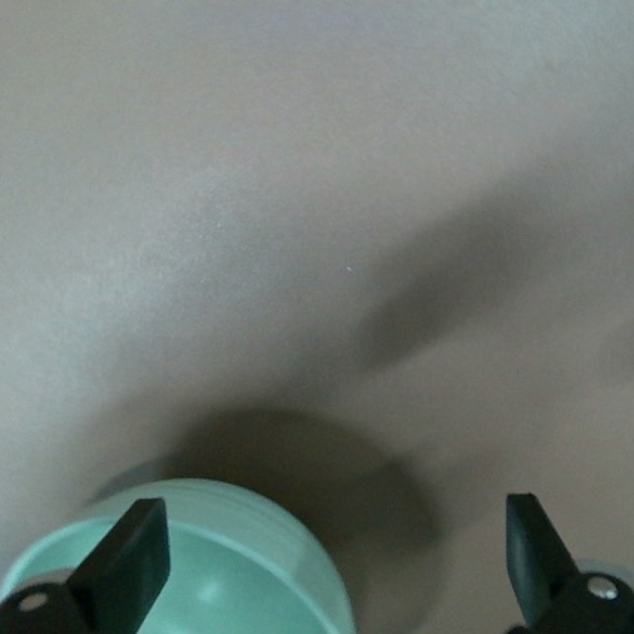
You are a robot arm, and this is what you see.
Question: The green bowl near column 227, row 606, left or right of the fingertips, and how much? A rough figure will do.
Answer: left: 5 centimetres

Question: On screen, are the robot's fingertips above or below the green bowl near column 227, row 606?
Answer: above

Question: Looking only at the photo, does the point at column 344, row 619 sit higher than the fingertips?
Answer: no

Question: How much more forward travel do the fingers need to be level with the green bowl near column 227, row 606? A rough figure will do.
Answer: 7 centimetres

